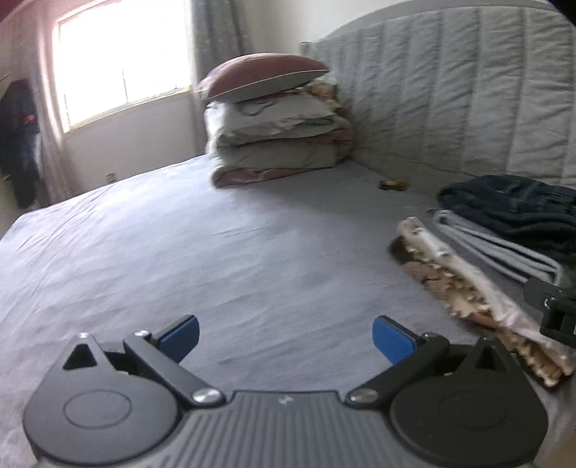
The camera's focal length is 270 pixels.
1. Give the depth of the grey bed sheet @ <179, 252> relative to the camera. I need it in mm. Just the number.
569
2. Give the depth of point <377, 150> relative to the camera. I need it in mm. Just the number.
843
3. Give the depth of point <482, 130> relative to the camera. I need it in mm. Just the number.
458
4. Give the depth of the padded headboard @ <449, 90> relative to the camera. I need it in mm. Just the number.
513
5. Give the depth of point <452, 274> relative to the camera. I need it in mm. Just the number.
341
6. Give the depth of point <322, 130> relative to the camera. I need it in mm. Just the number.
848
